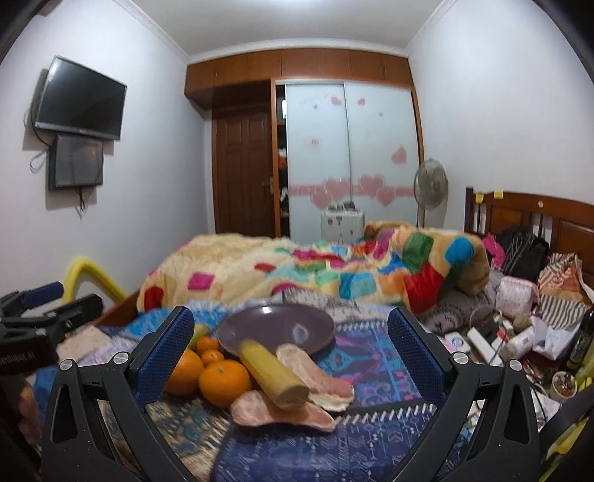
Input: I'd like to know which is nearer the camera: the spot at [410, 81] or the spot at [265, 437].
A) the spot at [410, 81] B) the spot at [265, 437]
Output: B) the spot at [265, 437]
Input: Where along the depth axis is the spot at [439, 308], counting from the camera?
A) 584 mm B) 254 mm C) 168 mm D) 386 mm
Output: A) 584 mm
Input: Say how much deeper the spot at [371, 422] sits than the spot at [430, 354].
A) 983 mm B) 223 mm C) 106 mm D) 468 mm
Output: C) 106 mm
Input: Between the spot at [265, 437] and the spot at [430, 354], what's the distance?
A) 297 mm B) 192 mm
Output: B) 192 mm
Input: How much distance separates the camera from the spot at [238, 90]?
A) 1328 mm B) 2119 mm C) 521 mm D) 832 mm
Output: B) 2119 mm
